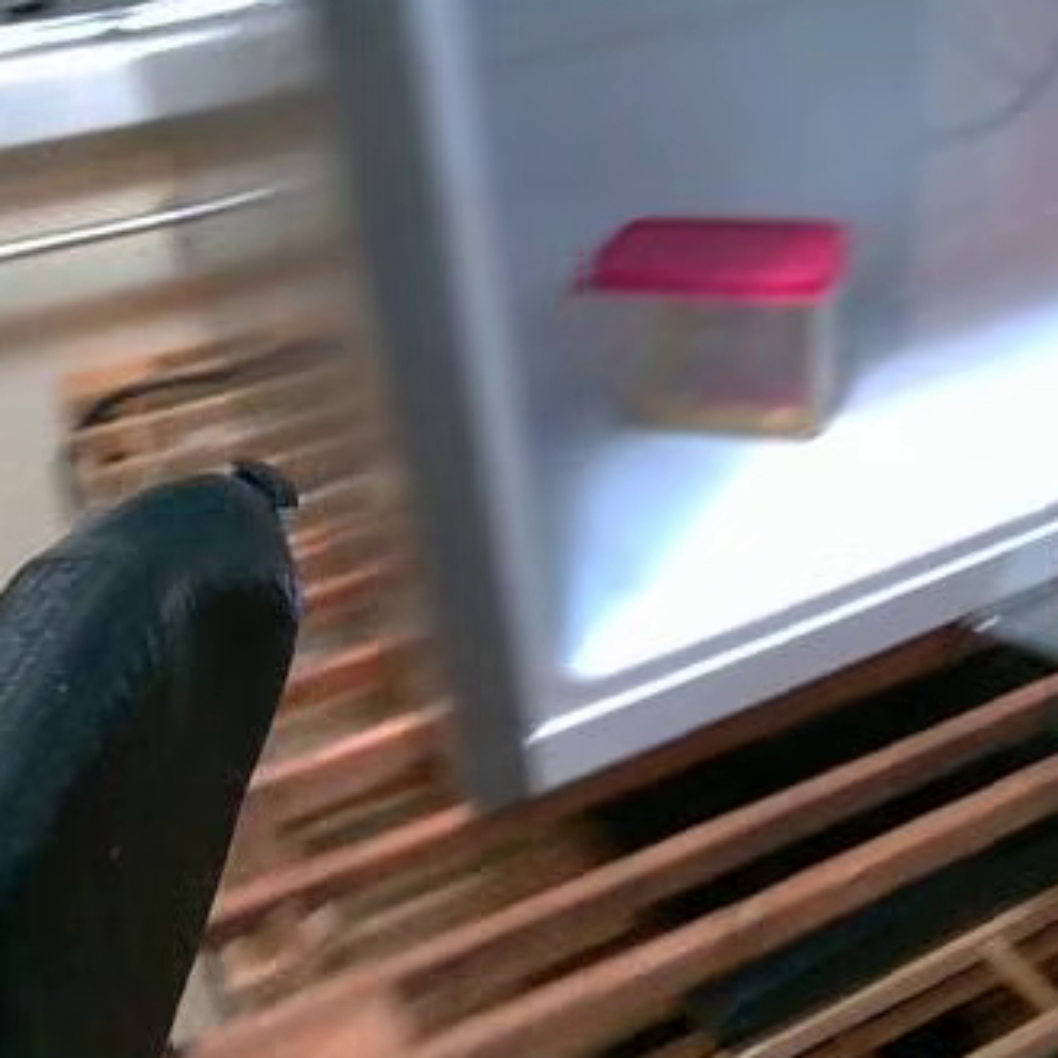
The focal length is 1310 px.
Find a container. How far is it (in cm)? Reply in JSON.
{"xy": [719, 322], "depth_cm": 48.4}
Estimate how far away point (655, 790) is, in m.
0.43
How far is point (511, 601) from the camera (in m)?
0.37
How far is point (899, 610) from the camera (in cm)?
43.3
